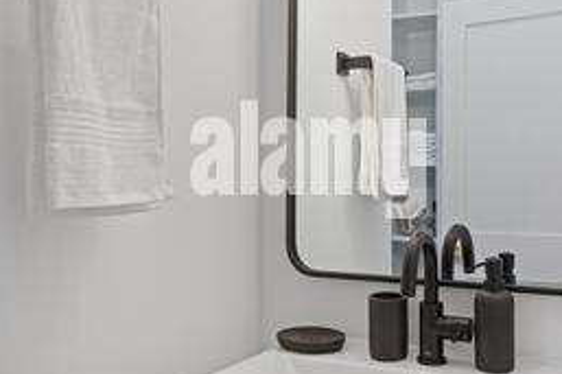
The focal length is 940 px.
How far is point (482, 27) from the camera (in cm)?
156.9
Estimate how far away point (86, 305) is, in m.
1.389
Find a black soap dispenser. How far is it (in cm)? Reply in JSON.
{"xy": [495, 322], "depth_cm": 145.2}
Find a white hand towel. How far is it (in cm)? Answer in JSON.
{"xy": [97, 77], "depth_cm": 128.8}
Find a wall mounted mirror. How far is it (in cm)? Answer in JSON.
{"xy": [464, 12], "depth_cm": 158.3}
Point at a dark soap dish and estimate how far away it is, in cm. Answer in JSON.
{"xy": [311, 340], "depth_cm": 160.3}
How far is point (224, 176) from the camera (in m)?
1.671
